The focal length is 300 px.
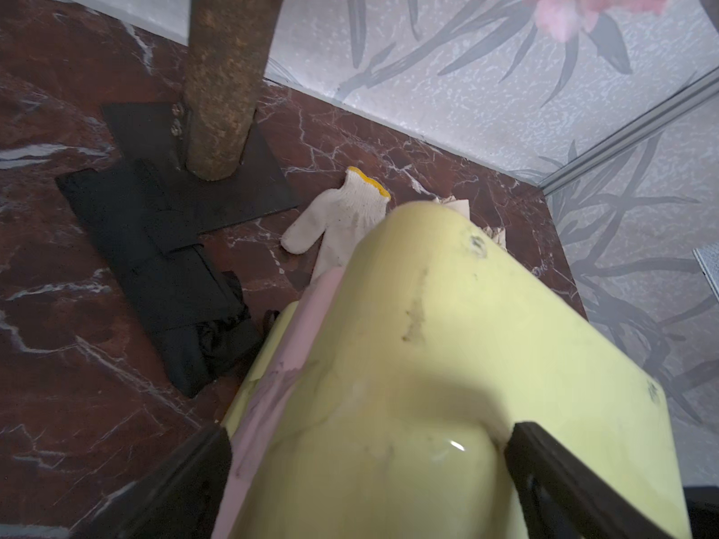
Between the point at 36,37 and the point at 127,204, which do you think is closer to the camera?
the point at 127,204

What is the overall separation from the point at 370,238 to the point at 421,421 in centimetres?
6.1

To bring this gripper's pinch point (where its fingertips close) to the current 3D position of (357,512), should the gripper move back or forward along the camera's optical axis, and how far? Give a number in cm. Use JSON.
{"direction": "back", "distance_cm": 2.6}

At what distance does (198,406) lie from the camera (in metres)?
0.252

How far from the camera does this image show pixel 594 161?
693 millimetres

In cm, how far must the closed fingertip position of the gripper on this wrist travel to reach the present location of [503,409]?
4.6

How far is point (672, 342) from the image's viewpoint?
57.3 centimetres

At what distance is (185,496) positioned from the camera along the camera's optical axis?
3.04 inches

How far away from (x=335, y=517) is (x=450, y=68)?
55.8 centimetres

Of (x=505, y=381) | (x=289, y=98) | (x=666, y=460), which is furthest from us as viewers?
(x=289, y=98)

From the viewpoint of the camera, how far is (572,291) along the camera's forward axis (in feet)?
2.109

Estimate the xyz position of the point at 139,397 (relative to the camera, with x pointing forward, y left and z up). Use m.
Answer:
(0.236, 0.167, -0.091)

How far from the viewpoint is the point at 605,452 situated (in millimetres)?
126

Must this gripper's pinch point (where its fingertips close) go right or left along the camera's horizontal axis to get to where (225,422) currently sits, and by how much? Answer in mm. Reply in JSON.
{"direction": "left", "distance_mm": 108}

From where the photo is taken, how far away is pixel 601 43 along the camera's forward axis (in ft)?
1.532

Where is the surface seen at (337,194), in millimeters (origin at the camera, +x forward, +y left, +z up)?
(392, 27, 91)

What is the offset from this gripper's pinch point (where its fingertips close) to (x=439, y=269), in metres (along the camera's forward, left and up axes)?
(0.014, -0.026, 0.050)

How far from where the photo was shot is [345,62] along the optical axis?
44.4cm

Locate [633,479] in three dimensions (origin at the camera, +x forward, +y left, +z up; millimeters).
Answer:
(128, -120, -86)

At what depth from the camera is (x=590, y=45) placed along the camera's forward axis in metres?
0.469

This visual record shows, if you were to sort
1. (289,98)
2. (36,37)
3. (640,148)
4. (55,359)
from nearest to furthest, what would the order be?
(55,359)
(36,37)
(289,98)
(640,148)

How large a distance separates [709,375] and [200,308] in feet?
2.715

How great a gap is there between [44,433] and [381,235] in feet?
0.858

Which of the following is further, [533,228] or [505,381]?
[533,228]

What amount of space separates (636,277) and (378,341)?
801 millimetres

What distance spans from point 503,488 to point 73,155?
0.374m

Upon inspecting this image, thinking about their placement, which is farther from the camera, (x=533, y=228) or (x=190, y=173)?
(x=533, y=228)
